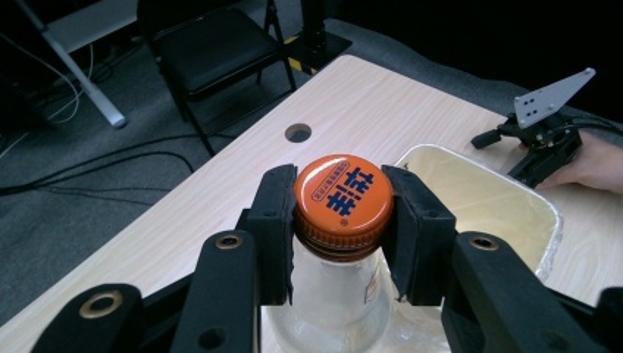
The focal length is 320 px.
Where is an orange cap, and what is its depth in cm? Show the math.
Pixel: (343, 187)
Edge pixels: (343, 155), (343, 261)
Span in pixels = 261 - 155 = 106 px
True span ≈ 3.2 cm
Depth = focal length × true span / span in pixels = 320 × 3.2 / 106 = 9.7 cm
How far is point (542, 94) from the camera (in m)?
0.40
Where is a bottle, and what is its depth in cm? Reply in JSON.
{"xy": [353, 269], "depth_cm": 9.5}
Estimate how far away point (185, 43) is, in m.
1.22
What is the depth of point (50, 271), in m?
1.22
